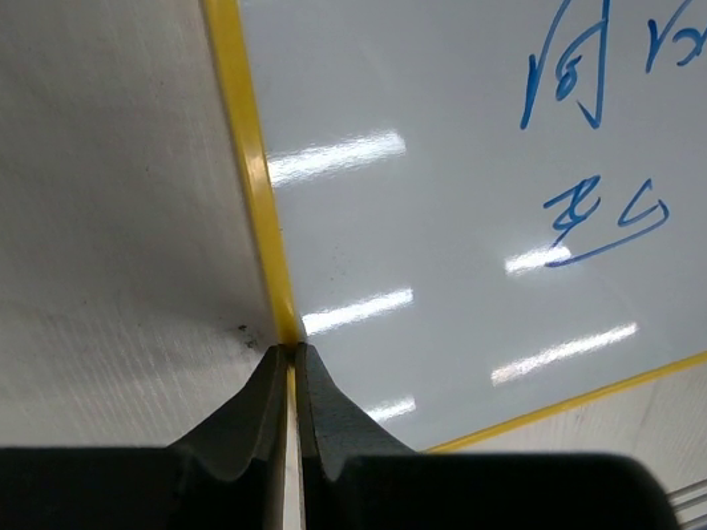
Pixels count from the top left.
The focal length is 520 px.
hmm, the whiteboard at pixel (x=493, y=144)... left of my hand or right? right
